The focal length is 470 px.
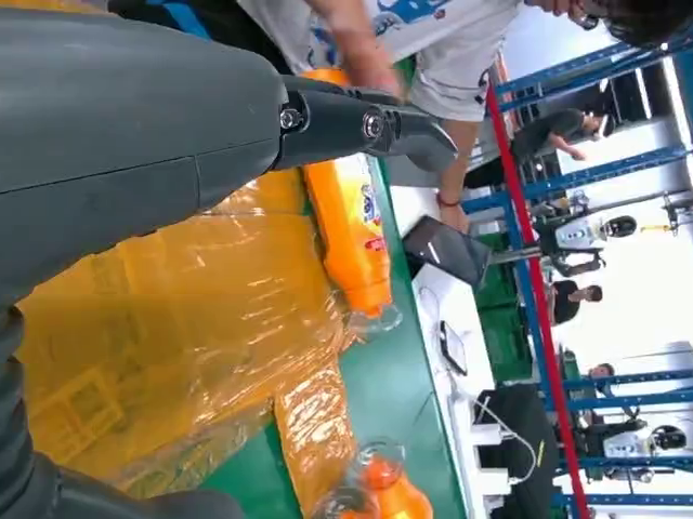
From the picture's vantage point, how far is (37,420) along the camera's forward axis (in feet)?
0.734

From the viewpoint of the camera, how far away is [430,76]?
0.951m

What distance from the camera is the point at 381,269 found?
51.0 cm

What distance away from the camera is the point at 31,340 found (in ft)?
0.748

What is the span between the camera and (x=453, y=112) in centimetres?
101.2

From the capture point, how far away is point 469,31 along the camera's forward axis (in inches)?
33.52

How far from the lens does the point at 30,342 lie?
22.7cm

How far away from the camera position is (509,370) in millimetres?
2417
